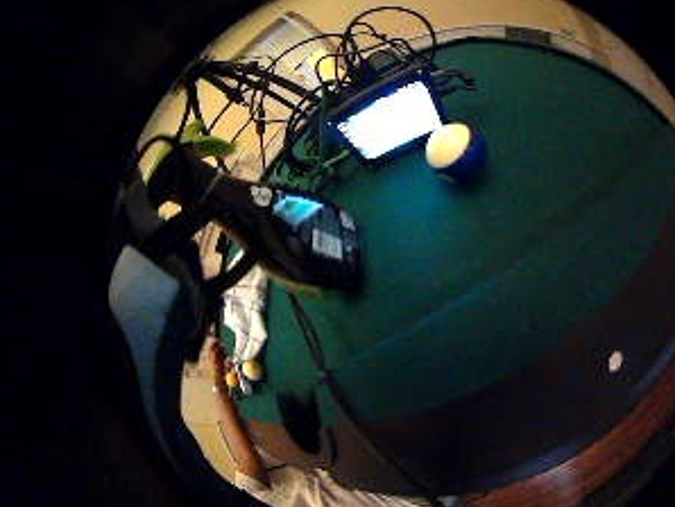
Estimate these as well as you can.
Prompt: Range to the point at (460, 247) in mm? Leave out the unit.
Response: 119

Prompt: Please report the distance between the lens and the point at (338, 358). Give it in mm. Leave out the unit.
Response: 179

Prompt: I need the actual distance from the point at (338, 302) to the point at (460, 247), not the on-screen one. Give it in mm. Leave out the unit.
Response: 149

Prompt: What's the distance between the point at (338, 358) and the point at (506, 157) in mm? Leave out the unit.
Response: 289

Prompt: distance from camera to the point at (506, 157) in mm? Leave out the unit.
Response: 101

Prompt: Tell me how far it is between the point at (524, 250) and the point at (282, 250). Give it in mm. Leave out the unit.
Response: 191

Prompt: What's the camera depth reading for the point at (456, 168) in mm? Leave out the unit.
Response: 112

Prompt: How far from the camera would you say the point at (524, 250) is in mm? Leave out the unit.
Response: 79

